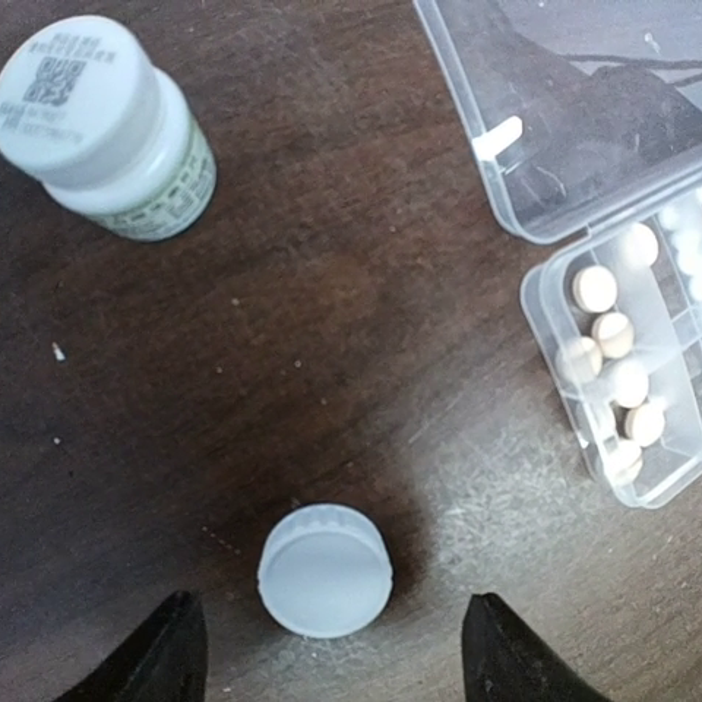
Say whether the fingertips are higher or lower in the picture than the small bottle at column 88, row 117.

The fingertips are lower in the picture.

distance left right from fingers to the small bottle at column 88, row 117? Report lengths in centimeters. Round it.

3 centimeters left.

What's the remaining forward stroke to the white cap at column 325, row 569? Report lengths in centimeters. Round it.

Roughly 1 centimeter.

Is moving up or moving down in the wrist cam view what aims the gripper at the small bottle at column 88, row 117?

Up.

